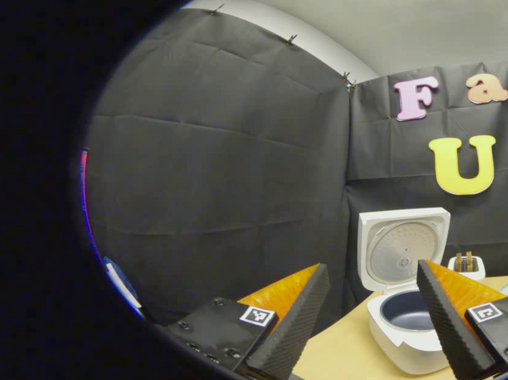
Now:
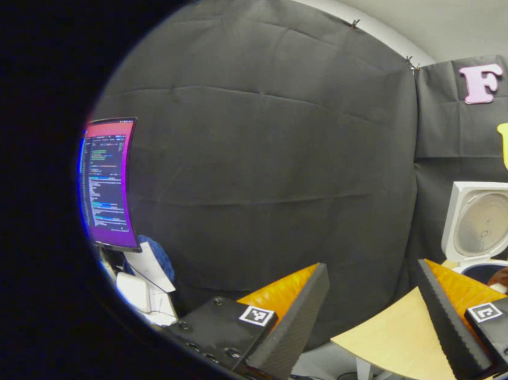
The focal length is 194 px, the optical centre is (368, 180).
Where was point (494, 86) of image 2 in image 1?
[428, 100]
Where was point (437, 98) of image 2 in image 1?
[369, 116]
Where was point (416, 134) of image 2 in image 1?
[347, 154]
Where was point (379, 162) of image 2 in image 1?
[304, 186]
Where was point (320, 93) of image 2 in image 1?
[240, 119]
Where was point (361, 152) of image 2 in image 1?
[283, 178]
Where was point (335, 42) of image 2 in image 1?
[265, 61]
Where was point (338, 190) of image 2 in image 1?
[261, 218]
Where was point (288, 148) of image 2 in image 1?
[207, 178]
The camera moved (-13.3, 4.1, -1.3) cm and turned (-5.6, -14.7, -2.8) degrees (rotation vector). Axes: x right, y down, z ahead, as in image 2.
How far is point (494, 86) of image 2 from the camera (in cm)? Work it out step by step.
In image 1: (428, 100)
Lens distortion: too large to triangulate
Depth ≈ 89.7 cm
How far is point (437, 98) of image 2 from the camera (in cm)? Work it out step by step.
In image 1: (369, 116)
Lens distortion: too large to triangulate
Depth ≈ 120.8 cm
